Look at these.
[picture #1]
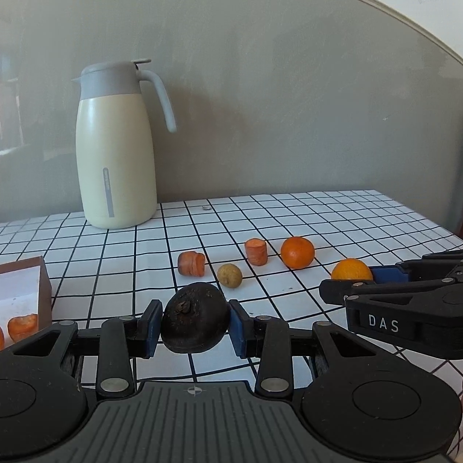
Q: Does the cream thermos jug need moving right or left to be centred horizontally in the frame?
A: right
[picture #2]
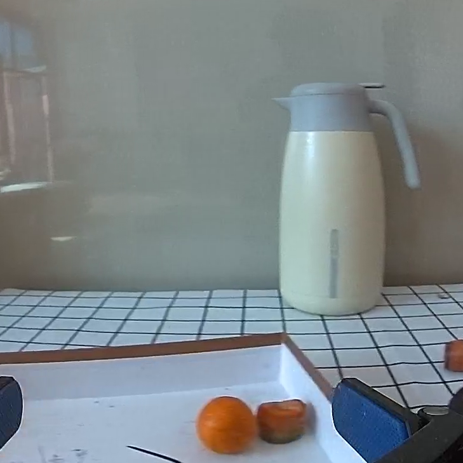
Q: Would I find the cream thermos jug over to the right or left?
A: right
